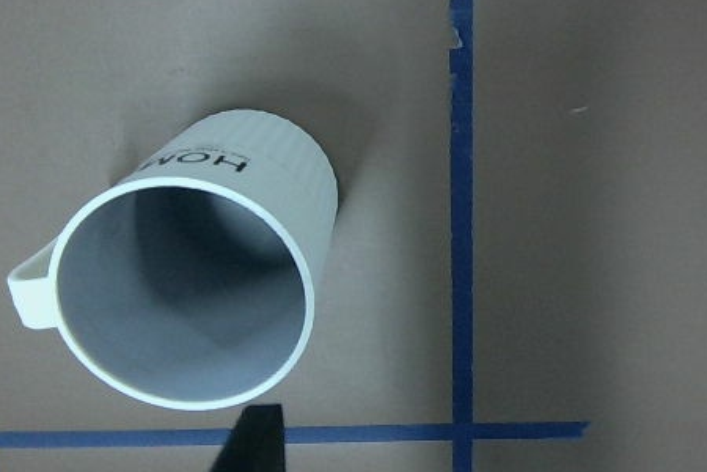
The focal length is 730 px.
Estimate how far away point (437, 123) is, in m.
0.315
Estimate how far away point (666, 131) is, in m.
0.318
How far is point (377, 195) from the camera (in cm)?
32.5
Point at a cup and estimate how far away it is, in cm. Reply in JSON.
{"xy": [176, 283], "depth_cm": 29.9}
